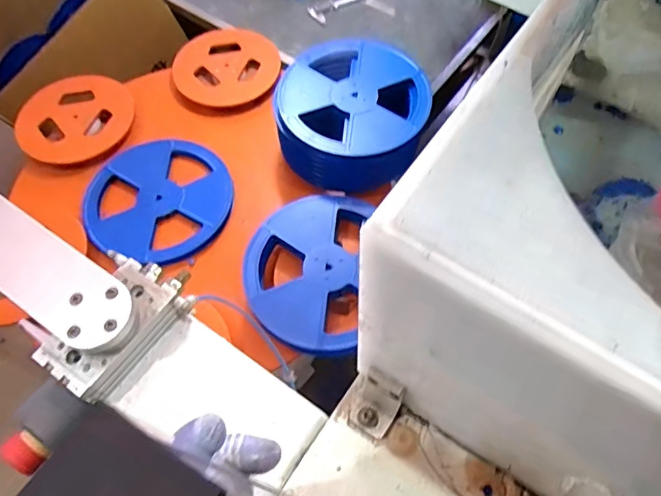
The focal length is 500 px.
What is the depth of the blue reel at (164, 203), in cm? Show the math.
Edges: (82, 202), (233, 202)
Actual span ≈ 34.6 cm
Span in the image = 233 − 82 = 151 px
Distance = focal length × actual span ÷ span in the image = 500 × 34.6 ÷ 151 = 114.6 cm
